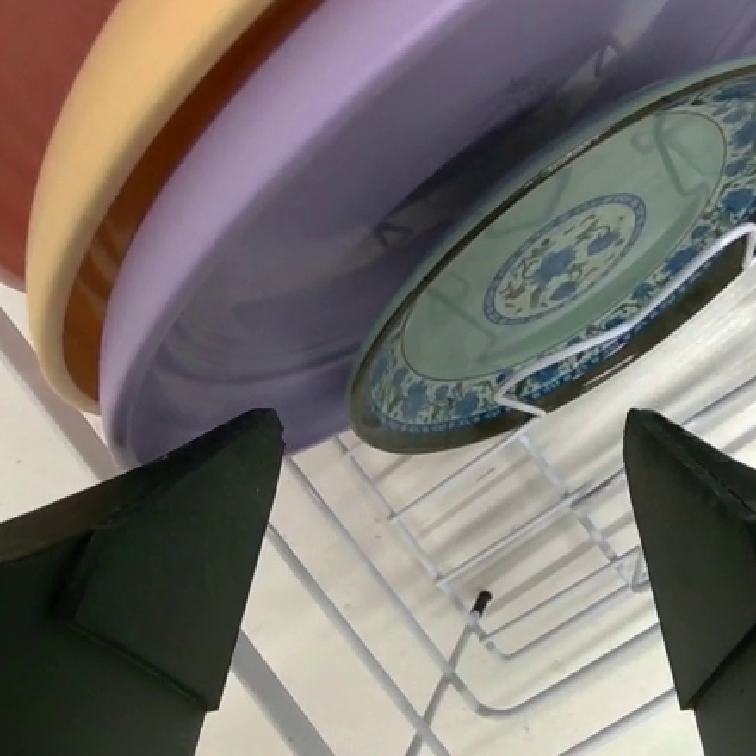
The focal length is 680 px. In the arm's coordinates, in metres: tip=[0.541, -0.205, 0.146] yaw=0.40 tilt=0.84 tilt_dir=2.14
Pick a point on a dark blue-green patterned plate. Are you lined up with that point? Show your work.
Dark blue-green patterned plate: at (431, 350)
Going straight down, the gripper lands at: (499, 385)
Offset right in the picture ≈ -0.015 m
Offset up in the picture ≈ 0.014 m
Picture right, in the arm's axes = (cos(yaw), sin(yaw)) = (cos(0.40), sin(0.40)) = (0.921, 0.389)
Picture up, in the arm's axes = (-sin(yaw), cos(yaw)) = (-0.389, 0.921)
Move = offset right * picture right + offset up * picture up = -0.015 * (0.921, 0.389) + 0.014 * (-0.389, 0.921) = (-0.019, 0.007) m
Target = tip + move = (0.541, -0.205) + (-0.019, 0.007) = (0.522, -0.198) m
Length of the move = sqrt((-0.019)^2 + 0.007^2) = 0.02025 m
Lined up (within 0.02 m)? 0.02025 >= 0.02, so no
